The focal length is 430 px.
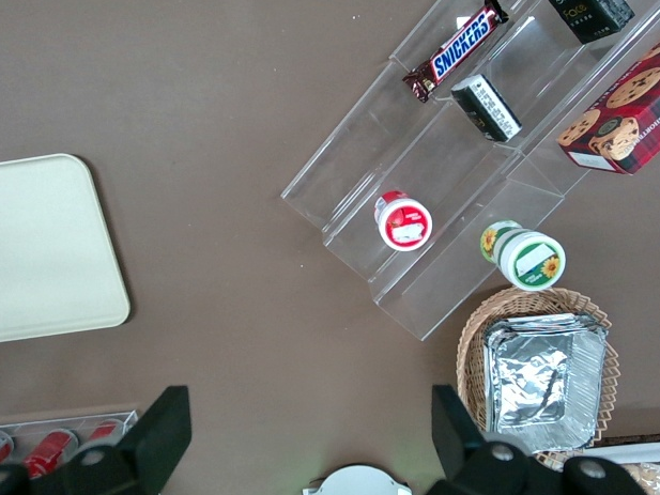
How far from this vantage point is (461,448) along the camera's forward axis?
107 mm

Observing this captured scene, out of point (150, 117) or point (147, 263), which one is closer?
point (150, 117)

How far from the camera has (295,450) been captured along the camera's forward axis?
712 millimetres

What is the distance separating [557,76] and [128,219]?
1.969 feet

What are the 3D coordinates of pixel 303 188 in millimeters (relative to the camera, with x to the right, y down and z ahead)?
(-36, -81, 581)

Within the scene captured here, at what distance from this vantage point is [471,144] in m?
0.571

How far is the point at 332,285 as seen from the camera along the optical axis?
2.054ft

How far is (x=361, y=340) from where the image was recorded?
0.654 meters

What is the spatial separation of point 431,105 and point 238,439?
0.595 m

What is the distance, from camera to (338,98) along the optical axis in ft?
1.800

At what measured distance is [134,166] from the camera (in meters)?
0.573

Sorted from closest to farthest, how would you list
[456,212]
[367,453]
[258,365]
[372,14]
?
[372,14], [456,212], [258,365], [367,453]

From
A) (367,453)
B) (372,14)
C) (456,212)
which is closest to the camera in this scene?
(372,14)

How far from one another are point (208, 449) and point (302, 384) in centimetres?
19.7

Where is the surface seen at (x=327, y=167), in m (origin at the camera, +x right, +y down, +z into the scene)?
(-0.003, -0.109, 0.573)

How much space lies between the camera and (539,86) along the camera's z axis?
54.4 centimetres

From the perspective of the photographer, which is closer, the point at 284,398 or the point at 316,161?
the point at 316,161

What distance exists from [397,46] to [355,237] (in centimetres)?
25.2

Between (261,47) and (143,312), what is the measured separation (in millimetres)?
408

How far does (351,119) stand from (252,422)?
1.632 ft

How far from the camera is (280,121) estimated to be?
55.6cm

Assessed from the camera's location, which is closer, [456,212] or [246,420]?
[456,212]

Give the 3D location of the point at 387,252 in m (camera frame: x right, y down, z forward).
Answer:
(0.081, 0.007, 0.595)
